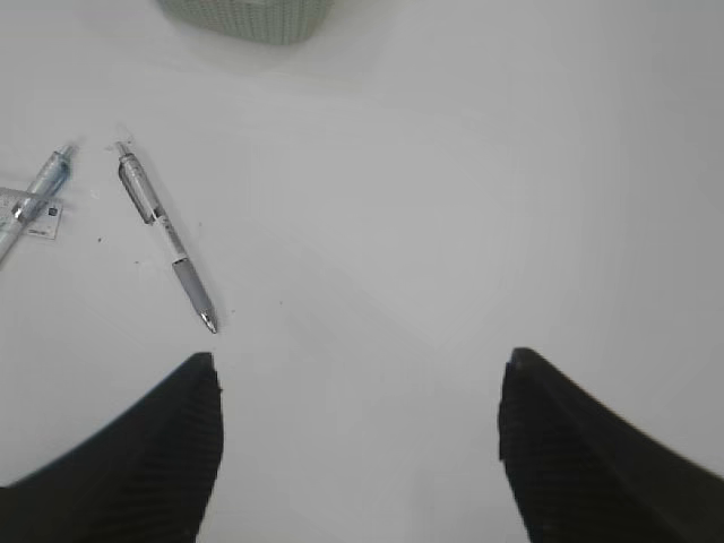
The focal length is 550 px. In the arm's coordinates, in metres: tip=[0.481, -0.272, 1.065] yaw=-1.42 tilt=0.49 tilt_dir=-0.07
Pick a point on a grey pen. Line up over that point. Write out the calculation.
Grey pen: pixel (131, 174)
Where the gripper would land: (307, 306)
Offset right in the image ≈ -0.121 m
Offset up in the image ≈ 0.093 m
Image right, in the arm's axes = (cos(yaw), sin(yaw)) = (cos(-1.42), sin(-1.42)) = (0.150, -0.989)
Image up, in the arm's axes = (-sin(yaw), cos(yaw)) = (0.989, 0.150)
Move = offset right × image right + offset up × image up = -0.121 × (0.150, -0.989) + 0.093 × (0.989, 0.150) = (0.074, 0.134) m
Goal = tip + move = (0.481, -0.272) + (0.074, 0.134) = (0.555, -0.138) m
Distance to move = √(0.074² + 0.134²) = 0.153 m
Lined up before the move (within 0.02 m)? 0.153 ≥ 0.02, so no
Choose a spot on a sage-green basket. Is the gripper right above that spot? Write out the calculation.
Sage-green basket: pixel (267, 22)
Where the gripper would land: (307, 306)
Offset right in the image ≈ -0.026 m
Offset up in the image ≈ 0.192 m
Image right, in the arm's axes = (cos(yaw), sin(yaw)) = (cos(-1.42), sin(-1.42)) = (0.150, -0.989)
Image up, in the arm's axes = (-sin(yaw), cos(yaw)) = (0.989, 0.150)
Move = offset right × image right + offset up × image up = -0.026 × (0.150, -0.989) + 0.192 × (0.989, 0.150) = (0.186, 0.055) m
Goal = tip + move = (0.481, -0.272) + (0.186, 0.055) = (0.667, -0.217) m
Distance to move = √(0.186² + 0.055²) = 0.194 m
Lined up (within 0.02 m)? 0.194 ≥ 0.02, so no
